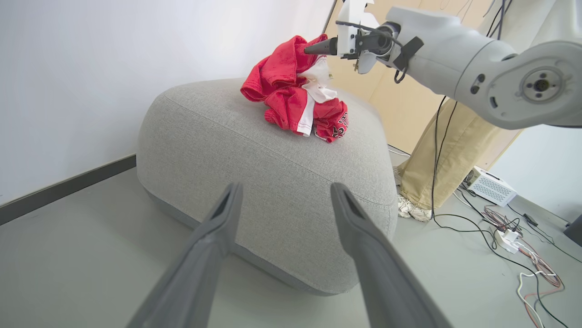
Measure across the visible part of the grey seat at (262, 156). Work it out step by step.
Physical size ≈ 54.4 cm
Opposite edges: (157, 96), (393, 231)
Apparent size = √((393 − 157)² + (231 − 96)²) = 272 px
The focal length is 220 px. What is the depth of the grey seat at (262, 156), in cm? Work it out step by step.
Depth = focal length × physical size / apparent size = 220 × 54.4 / 272 = 44.0 cm
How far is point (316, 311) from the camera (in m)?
0.56
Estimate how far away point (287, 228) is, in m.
0.42
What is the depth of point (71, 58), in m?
0.43
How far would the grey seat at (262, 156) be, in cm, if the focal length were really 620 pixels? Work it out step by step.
Depth = focal length × physical size / apparent size = 620 × 54.4 / 272 = 124.0 cm
